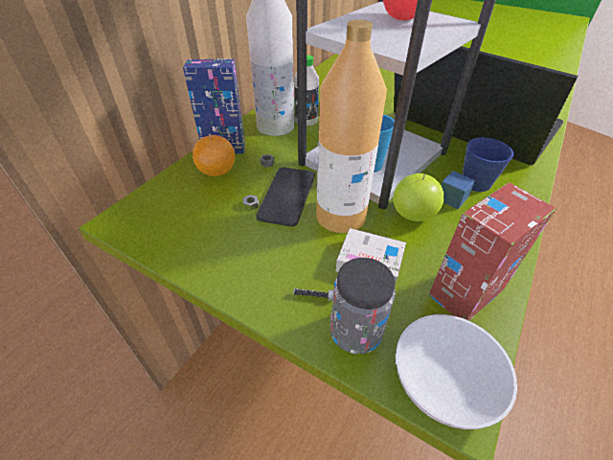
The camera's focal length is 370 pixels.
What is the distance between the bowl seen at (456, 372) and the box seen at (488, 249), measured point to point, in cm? 16.0
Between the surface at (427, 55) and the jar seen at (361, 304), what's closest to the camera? jar seen at (361, 304)
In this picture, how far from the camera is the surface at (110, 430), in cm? 119.2
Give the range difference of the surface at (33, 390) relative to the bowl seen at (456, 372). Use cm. 82.3
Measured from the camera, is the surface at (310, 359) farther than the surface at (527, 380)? nope
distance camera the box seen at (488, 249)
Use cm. 41.8
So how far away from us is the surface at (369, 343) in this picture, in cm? 45.5
